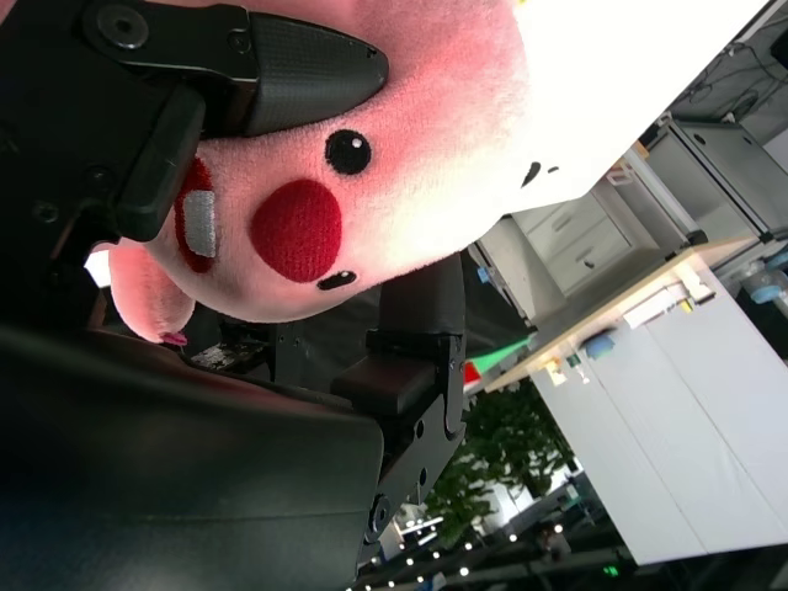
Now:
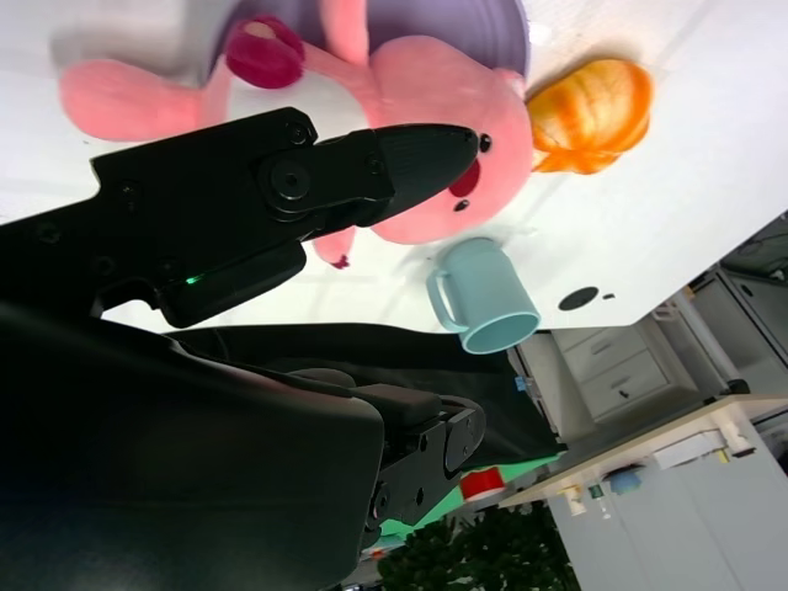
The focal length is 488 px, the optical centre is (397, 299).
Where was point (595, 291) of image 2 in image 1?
[538, 166]
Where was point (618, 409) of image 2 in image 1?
[585, 280]
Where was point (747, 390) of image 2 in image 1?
[706, 240]
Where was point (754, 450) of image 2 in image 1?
[714, 294]
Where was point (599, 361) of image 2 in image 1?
[561, 237]
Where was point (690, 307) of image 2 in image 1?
[644, 166]
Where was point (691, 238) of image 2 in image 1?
[633, 90]
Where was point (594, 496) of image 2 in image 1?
[572, 365]
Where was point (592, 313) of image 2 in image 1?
[540, 189]
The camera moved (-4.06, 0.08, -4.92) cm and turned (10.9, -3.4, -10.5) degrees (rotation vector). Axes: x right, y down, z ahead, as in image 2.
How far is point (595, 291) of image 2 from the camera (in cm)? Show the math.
In image 1: (538, 166)
Lens distortion: small
Corrected for the turn = (538, 166) rotated by (-10.9, 3.4, 10.5) degrees = (579, 290)
Shift in x = 579 - 595 = -16 px
Pixels from centre = 579 - 397 = 182 px
Depth = (focal length * move right - pixels from centre * move ahead) / shift = (488 * (-4.06) - 182 * (-4.92)) / (-16) = (-1981.28 - (-895.44)) / (-16) = -1085.84 / (-16) = 67.9 cm
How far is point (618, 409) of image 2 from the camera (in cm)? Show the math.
In image 1: (585, 280)
Lens distortion: small
Corrected for the turn = (585, 280) rotated by (-10.9, 3.4, 10.5) degrees = (614, 413)
Shift in x = 614 - 618 = -4 px, too small to triangulate
Depth by eye ≈ 205.1 cm
